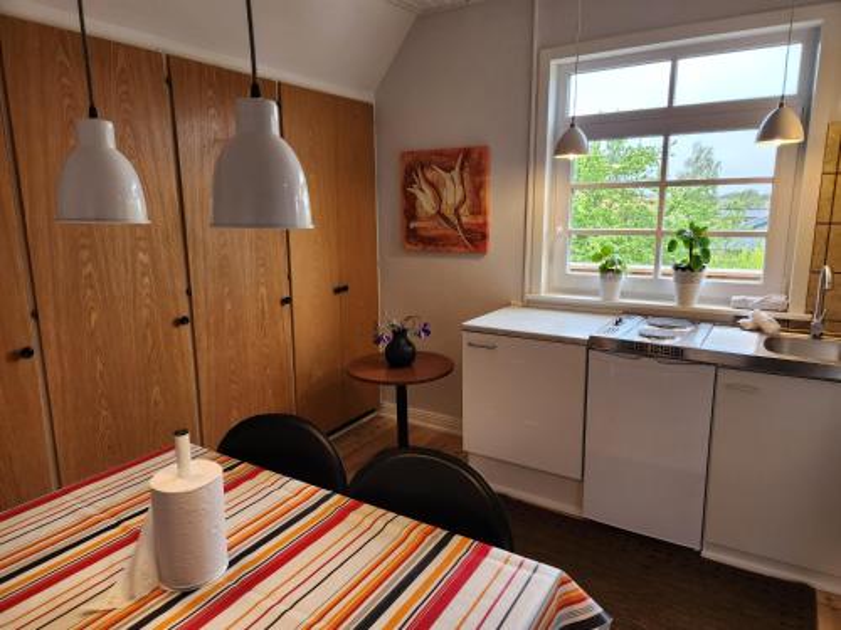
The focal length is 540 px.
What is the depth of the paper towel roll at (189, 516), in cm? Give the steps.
Edge pixels: (193, 459), (201, 586)
Physical span ≈ 23.6 cm
Span in the image = √((201 − 193)² + (586 − 459)²) = 127 px
Distance from the camera = focal length × physical span / span in the image = 540 × 23.6 / 127 = 100.3 cm
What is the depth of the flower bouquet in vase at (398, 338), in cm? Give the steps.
Edge pixels: (373, 335), (430, 335)
Physical span ≈ 28.3 cm
Span in the image = 430 − 373 = 57 px
Distance from the camera = focal length × physical span / span in the image = 540 × 28.3 / 57 = 268.1 cm
